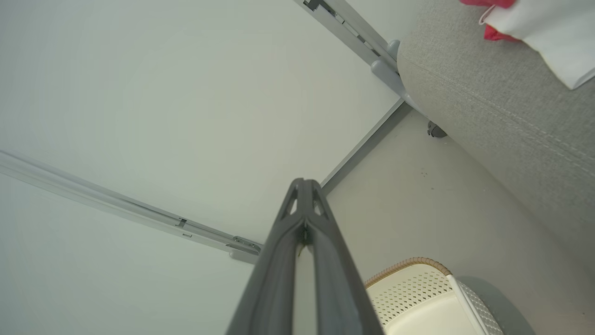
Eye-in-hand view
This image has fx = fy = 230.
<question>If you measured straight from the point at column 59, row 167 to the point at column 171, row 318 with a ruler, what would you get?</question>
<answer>about 72.1 centimetres</answer>
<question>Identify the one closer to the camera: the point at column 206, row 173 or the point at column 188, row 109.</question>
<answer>the point at column 188, row 109</answer>
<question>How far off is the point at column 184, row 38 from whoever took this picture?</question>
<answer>about 63.9 centimetres</answer>
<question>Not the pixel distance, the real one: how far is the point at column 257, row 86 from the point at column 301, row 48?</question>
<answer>about 17.8 centimetres</answer>
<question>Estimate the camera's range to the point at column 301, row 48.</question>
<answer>about 66.6 centimetres</answer>
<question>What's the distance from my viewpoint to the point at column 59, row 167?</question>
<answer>about 85.0 centimetres</answer>
